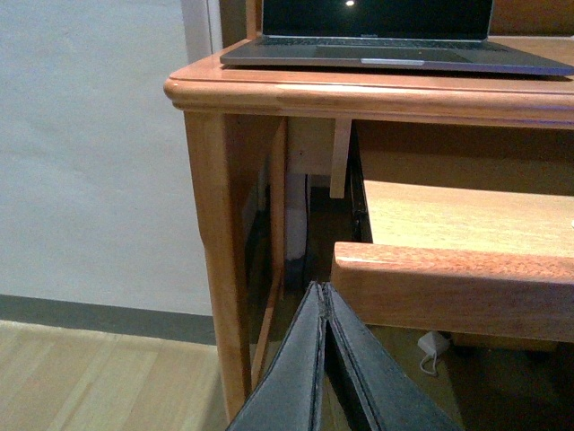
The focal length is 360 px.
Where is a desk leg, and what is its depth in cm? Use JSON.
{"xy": [210, 135], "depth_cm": 32.2}
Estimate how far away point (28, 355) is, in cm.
93.0
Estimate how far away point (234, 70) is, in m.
0.32
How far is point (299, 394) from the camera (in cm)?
6.1
